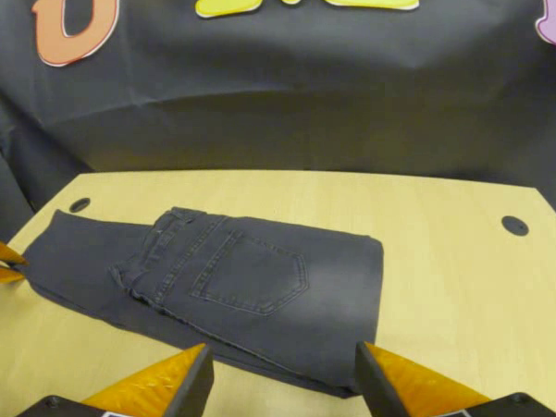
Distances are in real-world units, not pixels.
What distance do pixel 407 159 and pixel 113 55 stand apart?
2.042 ft

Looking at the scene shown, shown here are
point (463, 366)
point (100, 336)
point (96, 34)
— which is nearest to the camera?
point (463, 366)

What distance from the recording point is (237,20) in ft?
1.305

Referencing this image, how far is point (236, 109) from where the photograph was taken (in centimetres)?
51.3

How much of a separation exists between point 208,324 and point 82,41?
64.5 cm

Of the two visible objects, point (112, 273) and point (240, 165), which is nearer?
point (112, 273)

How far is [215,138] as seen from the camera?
0.569 m

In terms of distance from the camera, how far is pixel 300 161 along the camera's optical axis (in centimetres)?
57.7

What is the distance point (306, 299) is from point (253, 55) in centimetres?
42.9

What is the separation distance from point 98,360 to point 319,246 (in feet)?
1.080

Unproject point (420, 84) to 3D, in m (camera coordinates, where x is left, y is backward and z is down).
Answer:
(-0.231, -0.409, -0.236)

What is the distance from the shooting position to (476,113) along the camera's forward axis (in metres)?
0.415

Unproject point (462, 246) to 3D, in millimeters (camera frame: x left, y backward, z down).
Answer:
(-274, -378, 59)

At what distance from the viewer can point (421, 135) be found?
47.8 centimetres

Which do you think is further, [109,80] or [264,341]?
[109,80]

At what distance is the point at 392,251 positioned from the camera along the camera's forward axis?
39.0 cm

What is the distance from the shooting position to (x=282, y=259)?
35.2 cm

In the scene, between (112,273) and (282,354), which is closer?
(282,354)

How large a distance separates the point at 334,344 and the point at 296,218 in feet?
0.828

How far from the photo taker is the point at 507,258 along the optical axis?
0.342 metres

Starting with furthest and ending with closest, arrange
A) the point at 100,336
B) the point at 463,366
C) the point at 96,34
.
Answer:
the point at 96,34
the point at 100,336
the point at 463,366

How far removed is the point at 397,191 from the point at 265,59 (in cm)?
34.9

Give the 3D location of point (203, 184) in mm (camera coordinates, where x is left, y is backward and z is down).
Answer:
(152, -587, -57)
